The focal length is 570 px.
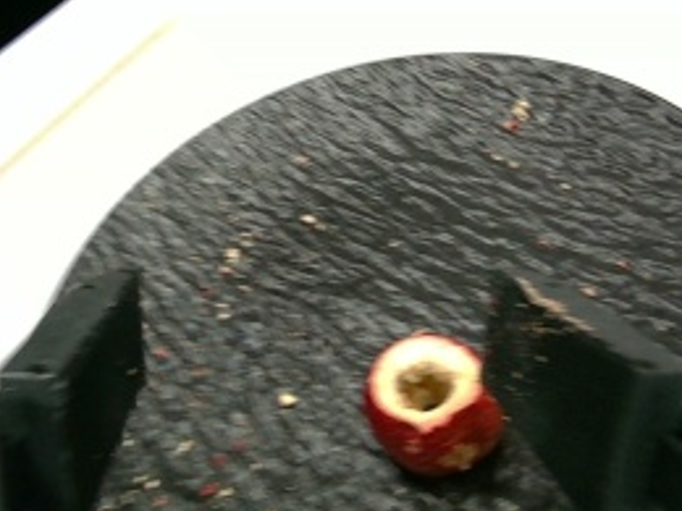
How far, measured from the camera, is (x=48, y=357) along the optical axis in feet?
0.214

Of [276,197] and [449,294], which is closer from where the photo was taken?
[449,294]

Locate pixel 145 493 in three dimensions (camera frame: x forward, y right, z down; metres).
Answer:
(0.142, -0.051, 0.063)

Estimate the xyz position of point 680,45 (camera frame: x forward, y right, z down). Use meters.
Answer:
(0.221, 0.121, -0.075)

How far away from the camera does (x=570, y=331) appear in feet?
0.262

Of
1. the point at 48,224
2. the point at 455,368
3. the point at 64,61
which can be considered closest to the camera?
the point at 455,368

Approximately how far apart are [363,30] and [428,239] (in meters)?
0.155

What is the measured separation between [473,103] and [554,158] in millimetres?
38

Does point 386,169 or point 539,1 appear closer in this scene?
point 386,169

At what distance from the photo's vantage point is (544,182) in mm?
177

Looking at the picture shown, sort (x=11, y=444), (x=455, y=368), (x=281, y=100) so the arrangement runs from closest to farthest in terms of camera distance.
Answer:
1. (x=11, y=444)
2. (x=455, y=368)
3. (x=281, y=100)

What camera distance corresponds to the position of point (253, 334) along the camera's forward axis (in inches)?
6.90

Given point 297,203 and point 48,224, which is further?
point 48,224

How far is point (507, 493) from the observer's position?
0.407 ft

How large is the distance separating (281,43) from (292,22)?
2.0 centimetres

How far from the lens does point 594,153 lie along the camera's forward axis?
174 mm

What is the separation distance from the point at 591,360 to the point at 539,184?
111mm

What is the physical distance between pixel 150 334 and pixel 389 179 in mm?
96

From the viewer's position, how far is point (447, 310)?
0.536ft

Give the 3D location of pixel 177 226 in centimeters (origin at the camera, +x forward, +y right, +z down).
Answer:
(21.0, -6.2, -1.1)

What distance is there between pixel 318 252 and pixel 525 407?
4.31 inches

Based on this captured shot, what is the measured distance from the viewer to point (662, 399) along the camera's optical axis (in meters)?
0.069

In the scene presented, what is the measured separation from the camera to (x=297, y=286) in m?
0.183
